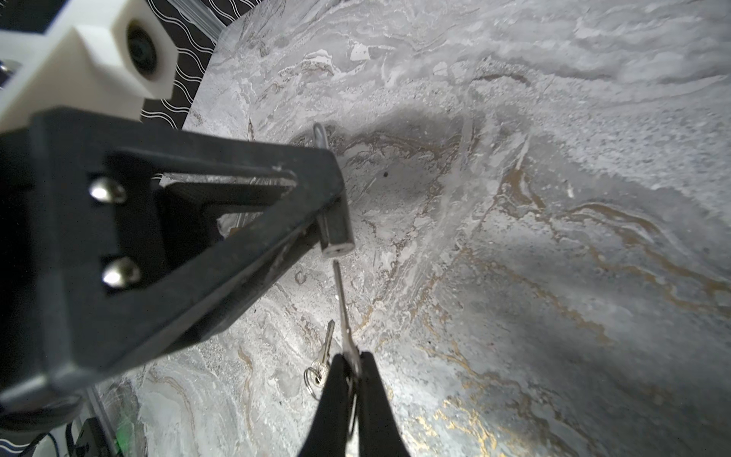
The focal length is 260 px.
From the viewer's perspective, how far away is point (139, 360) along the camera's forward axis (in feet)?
0.207

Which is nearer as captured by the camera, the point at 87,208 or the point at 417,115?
the point at 87,208

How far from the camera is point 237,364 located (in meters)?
0.245

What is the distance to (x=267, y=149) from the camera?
0.082m

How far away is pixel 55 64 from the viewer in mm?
89

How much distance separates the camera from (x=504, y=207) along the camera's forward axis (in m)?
0.156

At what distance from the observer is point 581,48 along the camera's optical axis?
0.158 metres

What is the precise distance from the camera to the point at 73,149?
0.210 ft

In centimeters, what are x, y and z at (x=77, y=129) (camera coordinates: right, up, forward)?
(-7.1, 2.2, 6.6)

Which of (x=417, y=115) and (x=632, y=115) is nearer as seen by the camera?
(x=632, y=115)

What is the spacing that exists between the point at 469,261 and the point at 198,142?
5.96 inches

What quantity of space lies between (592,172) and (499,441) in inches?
5.48

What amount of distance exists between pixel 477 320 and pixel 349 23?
334 mm

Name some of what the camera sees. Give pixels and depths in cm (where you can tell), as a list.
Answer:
- spare key (324,347): 19.6 cm
- small ring (312,378)
- padlock (336,229): 8.8 cm

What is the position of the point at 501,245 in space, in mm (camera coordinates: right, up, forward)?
(89, -13, 151)

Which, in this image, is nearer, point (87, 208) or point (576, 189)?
point (87, 208)

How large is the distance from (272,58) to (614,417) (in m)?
0.497

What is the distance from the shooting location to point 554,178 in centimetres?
14.6
